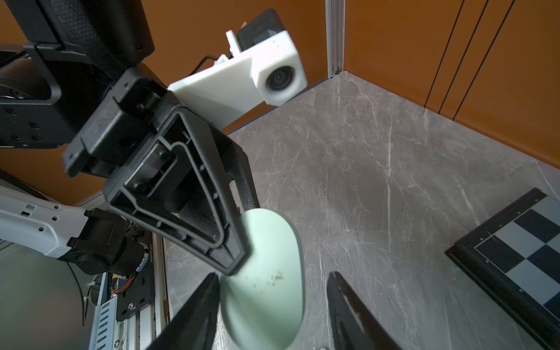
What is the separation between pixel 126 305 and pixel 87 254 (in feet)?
0.408

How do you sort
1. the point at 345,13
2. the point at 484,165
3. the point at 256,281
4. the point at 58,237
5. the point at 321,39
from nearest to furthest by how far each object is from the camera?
the point at 256,281, the point at 58,237, the point at 484,165, the point at 345,13, the point at 321,39

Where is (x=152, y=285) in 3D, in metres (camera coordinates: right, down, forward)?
(-0.240, 0.216, 0.390)

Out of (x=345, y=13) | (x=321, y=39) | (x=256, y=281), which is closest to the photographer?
(x=256, y=281)

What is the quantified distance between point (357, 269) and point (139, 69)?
1.194ft

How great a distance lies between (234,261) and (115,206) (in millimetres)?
70

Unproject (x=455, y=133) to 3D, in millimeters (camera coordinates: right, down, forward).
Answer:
(400, -73, 431)

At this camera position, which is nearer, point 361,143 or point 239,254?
point 239,254

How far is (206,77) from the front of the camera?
4.83 inches

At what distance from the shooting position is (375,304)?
0.289 meters

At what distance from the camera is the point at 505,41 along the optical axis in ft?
1.138

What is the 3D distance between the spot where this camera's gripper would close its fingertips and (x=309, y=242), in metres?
0.291

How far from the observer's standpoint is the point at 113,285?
405 millimetres

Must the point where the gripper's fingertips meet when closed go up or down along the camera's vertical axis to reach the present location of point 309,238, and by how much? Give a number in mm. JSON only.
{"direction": "down", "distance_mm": 73}

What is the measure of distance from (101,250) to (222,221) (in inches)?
14.80

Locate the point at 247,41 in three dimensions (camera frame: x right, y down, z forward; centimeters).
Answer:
(-1.6, -7.5, 12.4)

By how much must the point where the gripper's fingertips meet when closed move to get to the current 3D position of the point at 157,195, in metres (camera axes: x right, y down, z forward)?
(-0.065, -0.036, 0.018)

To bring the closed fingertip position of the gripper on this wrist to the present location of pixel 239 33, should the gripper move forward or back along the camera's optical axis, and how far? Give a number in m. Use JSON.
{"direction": "forward", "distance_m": 0.033}

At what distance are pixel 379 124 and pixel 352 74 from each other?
10.36 inches

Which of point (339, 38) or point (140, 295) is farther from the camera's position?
point (339, 38)

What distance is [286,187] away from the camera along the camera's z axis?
45.6cm

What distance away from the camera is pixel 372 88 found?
23.65 inches

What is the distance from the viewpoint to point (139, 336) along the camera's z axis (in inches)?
13.48

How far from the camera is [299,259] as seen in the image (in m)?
0.088

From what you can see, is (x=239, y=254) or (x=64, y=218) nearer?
(x=239, y=254)

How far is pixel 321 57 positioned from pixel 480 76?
44.3 cm

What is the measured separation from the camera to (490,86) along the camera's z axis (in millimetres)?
391
